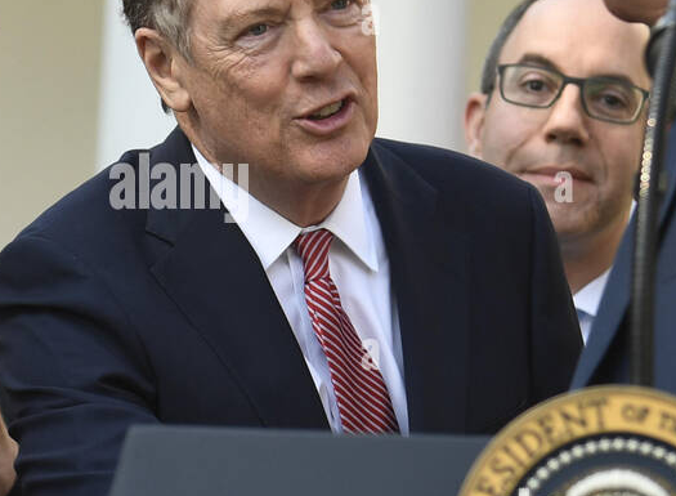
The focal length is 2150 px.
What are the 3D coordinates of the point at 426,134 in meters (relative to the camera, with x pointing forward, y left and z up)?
(5.11, -0.21, 0.27)

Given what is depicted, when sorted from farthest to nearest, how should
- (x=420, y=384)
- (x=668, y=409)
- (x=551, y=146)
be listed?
(x=551, y=146)
(x=420, y=384)
(x=668, y=409)

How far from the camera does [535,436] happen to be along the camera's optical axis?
1.51 meters

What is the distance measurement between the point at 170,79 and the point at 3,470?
93cm

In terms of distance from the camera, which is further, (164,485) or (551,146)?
(551,146)

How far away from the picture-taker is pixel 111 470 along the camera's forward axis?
2.47 metres

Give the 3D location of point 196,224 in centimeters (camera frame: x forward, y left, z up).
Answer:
(281, 18, 3)

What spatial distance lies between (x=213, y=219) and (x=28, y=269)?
0.25 meters

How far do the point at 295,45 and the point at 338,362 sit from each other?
0.44 m

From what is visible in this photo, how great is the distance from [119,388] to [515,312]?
0.59 m

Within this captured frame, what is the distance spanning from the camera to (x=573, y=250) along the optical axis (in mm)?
4379

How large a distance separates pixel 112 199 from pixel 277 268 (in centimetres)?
24

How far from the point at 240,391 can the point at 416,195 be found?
1.61 ft

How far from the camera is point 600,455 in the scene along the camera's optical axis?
1515 millimetres

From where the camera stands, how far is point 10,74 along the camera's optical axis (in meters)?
7.93

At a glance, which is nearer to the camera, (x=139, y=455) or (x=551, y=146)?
(x=139, y=455)

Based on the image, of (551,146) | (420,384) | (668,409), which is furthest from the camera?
(551,146)

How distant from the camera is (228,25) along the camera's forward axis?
2.90m

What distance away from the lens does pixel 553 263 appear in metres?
3.03

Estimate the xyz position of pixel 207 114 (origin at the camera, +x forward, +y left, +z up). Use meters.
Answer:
(2.93, 0.18, 0.18)

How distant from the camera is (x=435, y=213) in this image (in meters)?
2.99

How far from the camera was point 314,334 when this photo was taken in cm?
280
